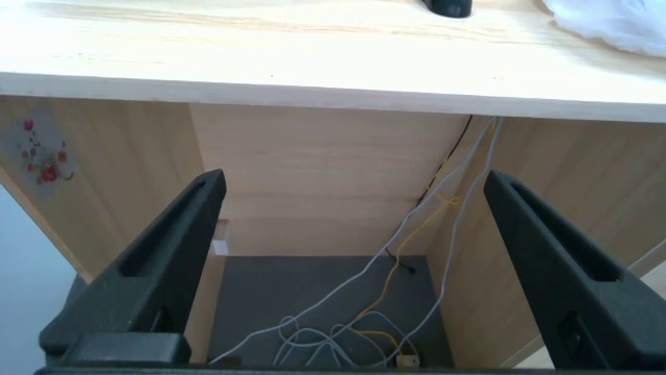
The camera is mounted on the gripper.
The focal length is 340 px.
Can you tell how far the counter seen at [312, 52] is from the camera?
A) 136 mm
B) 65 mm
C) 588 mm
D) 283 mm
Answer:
D
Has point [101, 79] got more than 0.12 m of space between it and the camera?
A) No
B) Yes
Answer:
B
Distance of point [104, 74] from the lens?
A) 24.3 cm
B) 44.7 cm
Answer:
A
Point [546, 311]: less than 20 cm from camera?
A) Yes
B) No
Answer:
A
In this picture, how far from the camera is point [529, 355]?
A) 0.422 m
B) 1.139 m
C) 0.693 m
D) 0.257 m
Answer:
C
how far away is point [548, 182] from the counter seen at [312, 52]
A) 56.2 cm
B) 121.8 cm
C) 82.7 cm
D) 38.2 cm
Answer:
A
